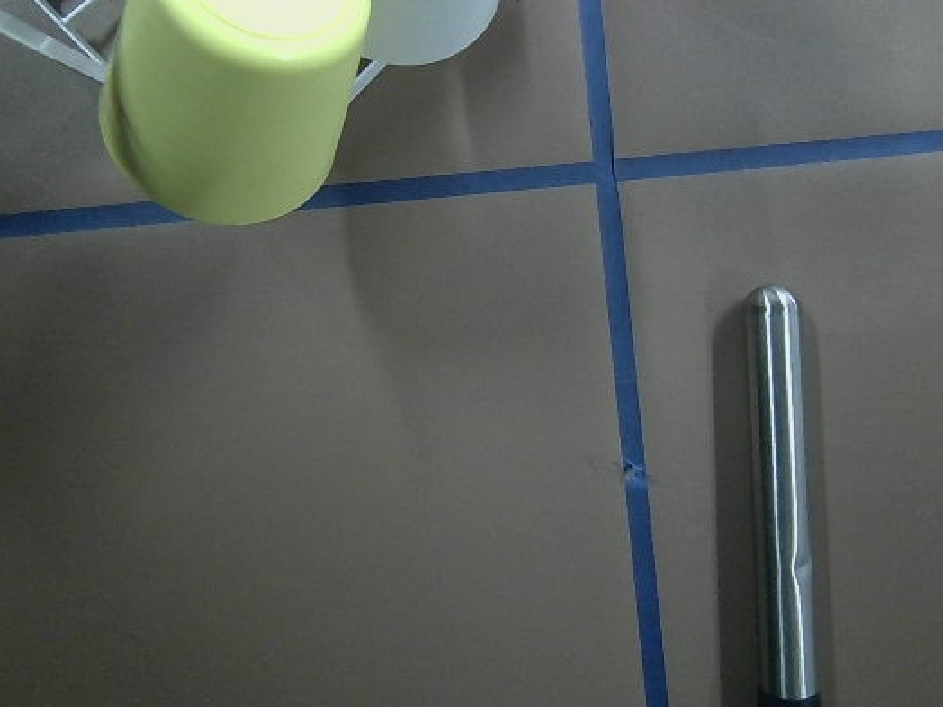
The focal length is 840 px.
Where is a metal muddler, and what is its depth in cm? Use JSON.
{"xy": [771, 310], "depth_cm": 35.3}
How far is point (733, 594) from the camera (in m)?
0.37
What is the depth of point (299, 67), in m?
0.21
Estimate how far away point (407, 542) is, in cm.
36.3
